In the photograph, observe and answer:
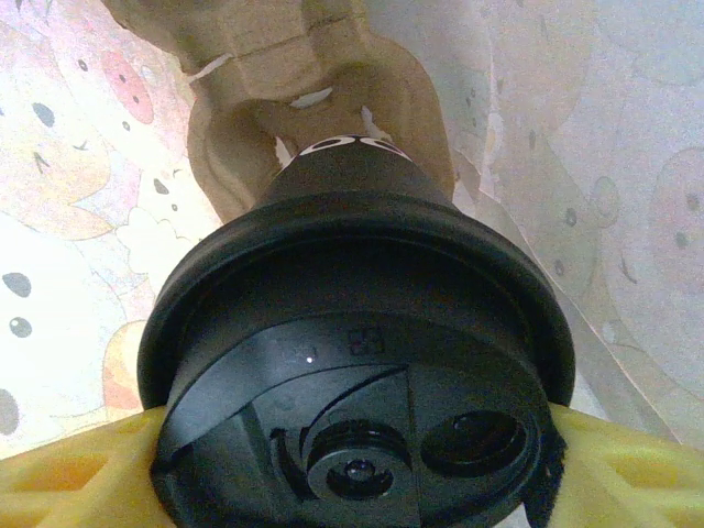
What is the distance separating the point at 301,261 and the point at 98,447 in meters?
0.05

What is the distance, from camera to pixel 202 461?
7.5 centimetres

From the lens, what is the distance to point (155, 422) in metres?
0.08

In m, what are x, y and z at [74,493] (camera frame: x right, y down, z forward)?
(-0.038, 0.032, 0.060)

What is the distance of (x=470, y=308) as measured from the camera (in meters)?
0.07

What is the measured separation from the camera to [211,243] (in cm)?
7.7

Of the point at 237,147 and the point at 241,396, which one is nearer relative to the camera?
the point at 241,396

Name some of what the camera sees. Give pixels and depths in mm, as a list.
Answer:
- cardboard carrier [276,77]: 169 mm
- takeout coffee [358,331]: 64 mm

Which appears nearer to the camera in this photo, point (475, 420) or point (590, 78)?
point (475, 420)

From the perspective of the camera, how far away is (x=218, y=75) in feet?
0.55

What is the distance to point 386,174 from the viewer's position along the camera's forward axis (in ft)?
0.35

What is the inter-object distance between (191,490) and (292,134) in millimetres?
145

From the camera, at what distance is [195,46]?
16.1 centimetres

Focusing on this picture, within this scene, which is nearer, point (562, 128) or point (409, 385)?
point (409, 385)

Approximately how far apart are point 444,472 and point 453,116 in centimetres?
18.2

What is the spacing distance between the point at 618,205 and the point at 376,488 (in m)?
0.24

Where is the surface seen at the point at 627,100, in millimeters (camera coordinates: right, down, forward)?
(139, -82, 212)

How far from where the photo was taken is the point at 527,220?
252 millimetres
